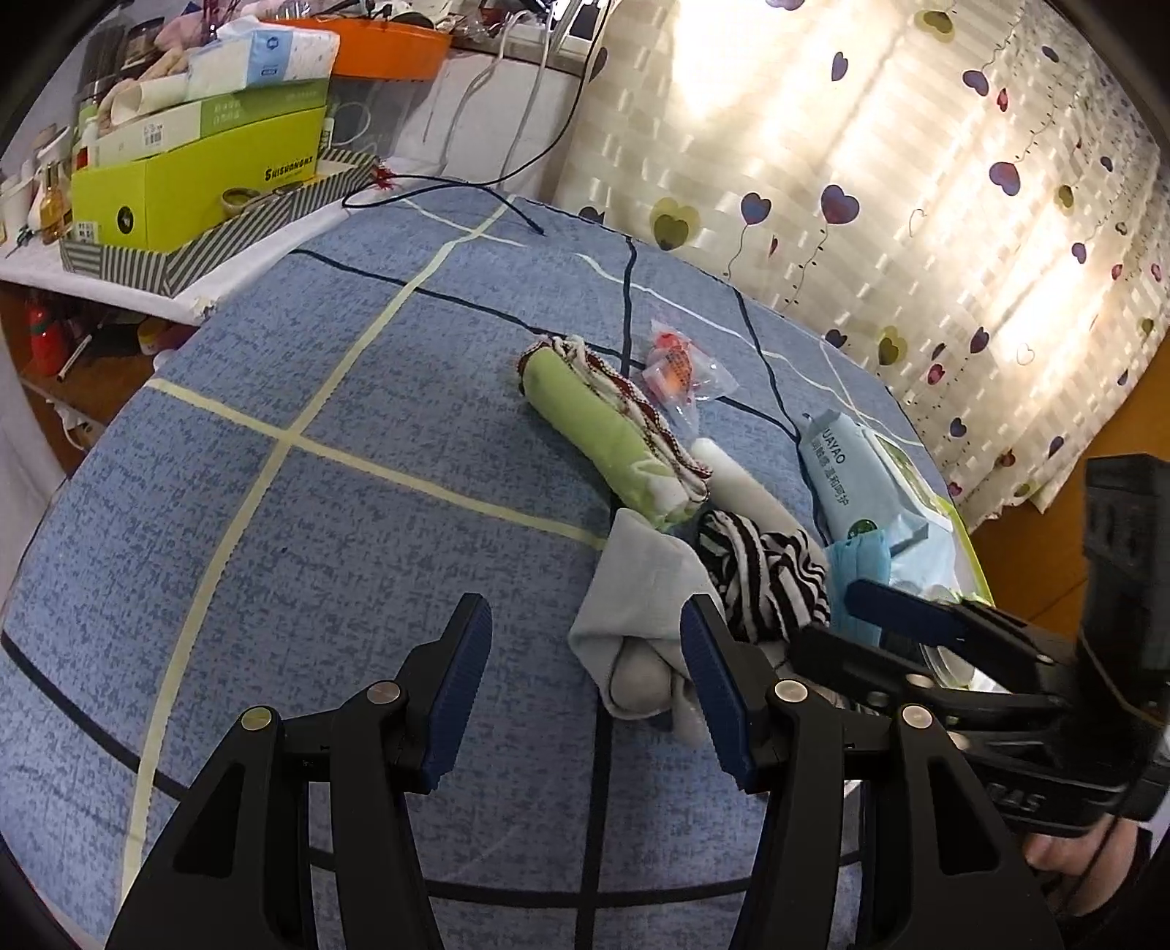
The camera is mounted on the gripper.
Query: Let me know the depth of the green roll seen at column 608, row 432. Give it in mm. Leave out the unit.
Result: 203
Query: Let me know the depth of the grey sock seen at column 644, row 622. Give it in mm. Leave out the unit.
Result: 151
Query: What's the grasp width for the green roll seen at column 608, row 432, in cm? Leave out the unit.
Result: 4
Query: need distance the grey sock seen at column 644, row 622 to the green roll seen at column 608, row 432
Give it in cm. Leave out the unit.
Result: 9
